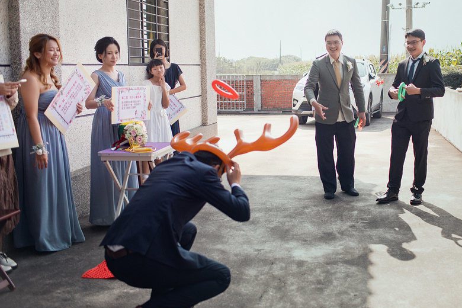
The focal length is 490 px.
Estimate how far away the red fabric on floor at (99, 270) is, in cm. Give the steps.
Edge pixels: (81, 277), (114, 277)
Actual span ≈ 27.7 cm
Apparent span = 114 - 81 = 33 px
Distance from the camera = focal length * actual span / apparent span = 490 * 27.7 / 33 = 411.3 cm
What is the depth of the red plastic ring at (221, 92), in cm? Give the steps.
Edge pixels: (211, 83), (238, 96)
Actual span ≈ 36.9 cm
Apparent span = sqrt((238 - 211)^2 + (96 - 83)^2) = 30 px
Distance from the camera = focal length * actual span / apparent span = 490 * 36.9 / 30 = 602.7 cm
